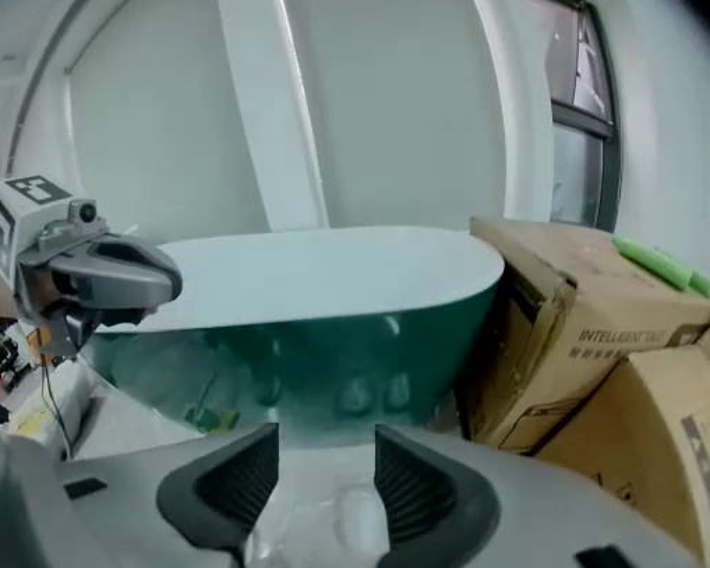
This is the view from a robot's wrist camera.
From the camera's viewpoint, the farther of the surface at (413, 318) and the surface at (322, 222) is the surface at (322, 222).
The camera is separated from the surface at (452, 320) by 278 mm.
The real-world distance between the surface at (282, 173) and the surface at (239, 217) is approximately 324 mm.
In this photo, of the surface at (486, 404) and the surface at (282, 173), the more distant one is the surface at (282, 173).
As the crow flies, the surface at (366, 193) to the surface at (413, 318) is 733 mm.
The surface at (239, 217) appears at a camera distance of 899 mm.
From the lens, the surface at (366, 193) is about 863 mm away.
